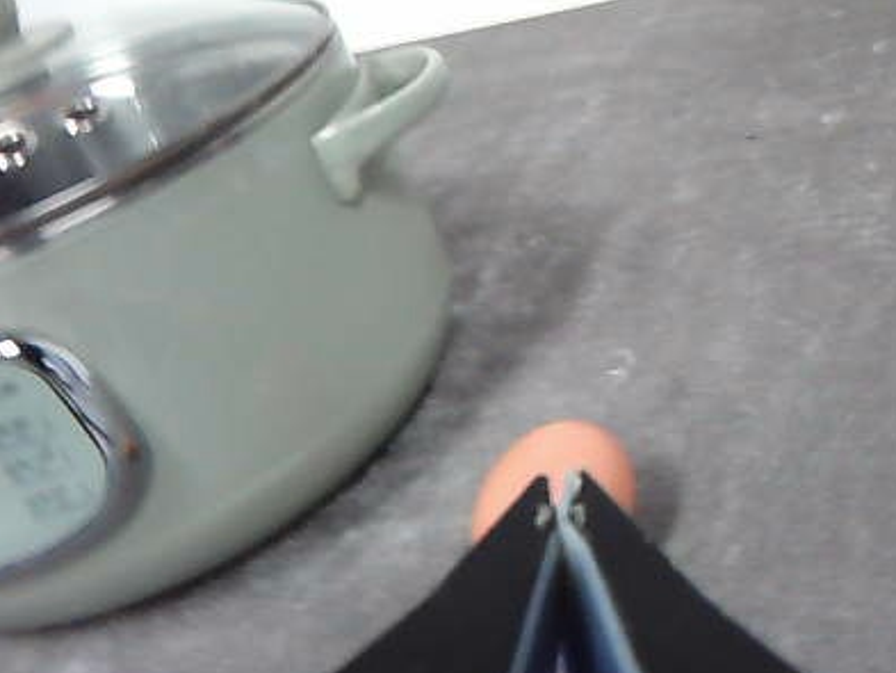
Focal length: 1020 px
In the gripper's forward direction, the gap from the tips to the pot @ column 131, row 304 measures 6.2 in.
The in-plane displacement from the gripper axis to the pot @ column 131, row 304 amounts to 4.8 in to the left and 1.3 in down.
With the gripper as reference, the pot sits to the left.
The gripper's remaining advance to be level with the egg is 5.8 in.
